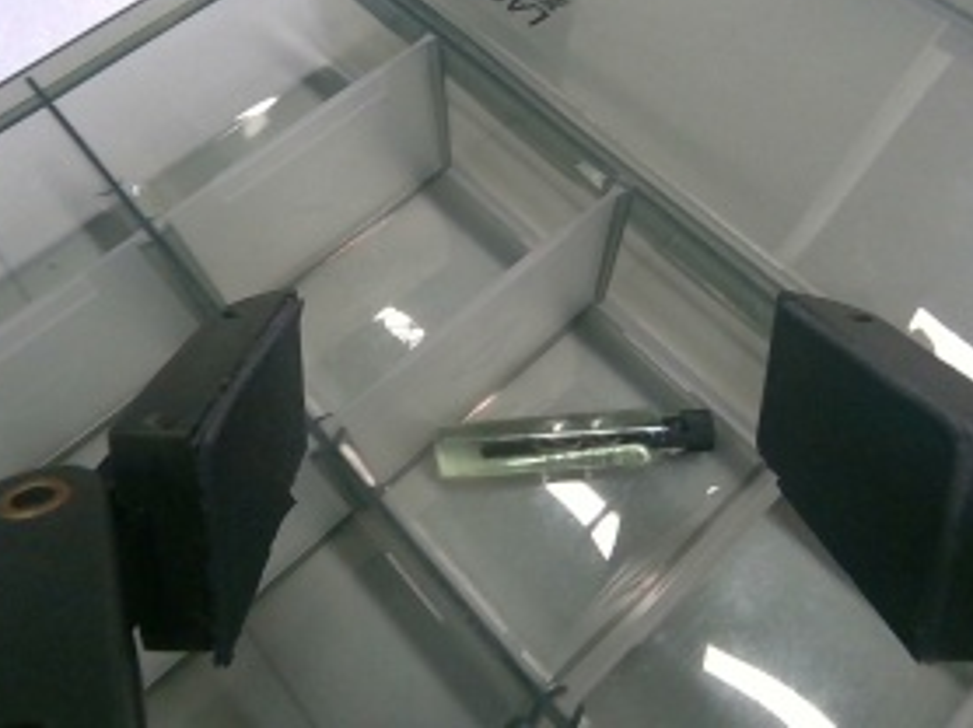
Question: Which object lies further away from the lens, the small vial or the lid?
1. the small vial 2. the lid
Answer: 2

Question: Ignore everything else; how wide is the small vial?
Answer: 1.1 centimeters

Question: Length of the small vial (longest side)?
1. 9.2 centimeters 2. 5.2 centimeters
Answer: 2

